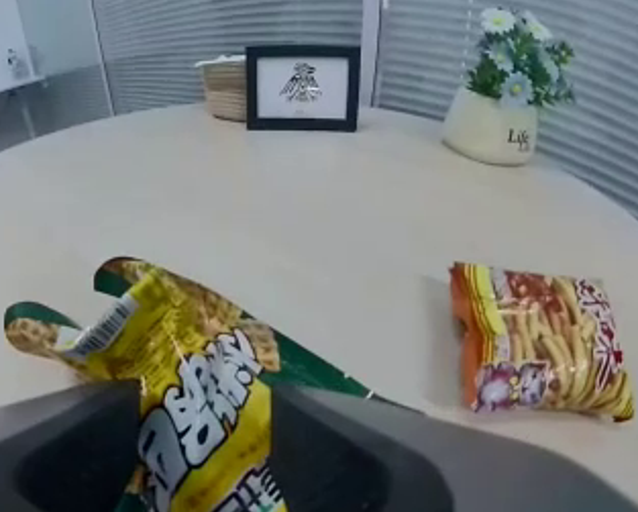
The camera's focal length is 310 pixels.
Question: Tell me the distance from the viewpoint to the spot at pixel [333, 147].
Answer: Roughly 14.3 inches.

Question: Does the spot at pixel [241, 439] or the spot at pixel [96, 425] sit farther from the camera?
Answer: The spot at pixel [241, 439] is deeper.

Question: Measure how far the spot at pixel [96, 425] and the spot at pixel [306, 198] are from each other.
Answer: Looks like 8.8 inches.

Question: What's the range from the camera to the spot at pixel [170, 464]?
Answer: The spot at pixel [170, 464] sits about 3.3 inches away.

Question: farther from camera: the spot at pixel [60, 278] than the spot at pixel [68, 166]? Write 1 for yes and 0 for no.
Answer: 0

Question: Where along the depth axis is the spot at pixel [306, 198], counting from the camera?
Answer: Roughly 10.2 inches from the viewpoint.

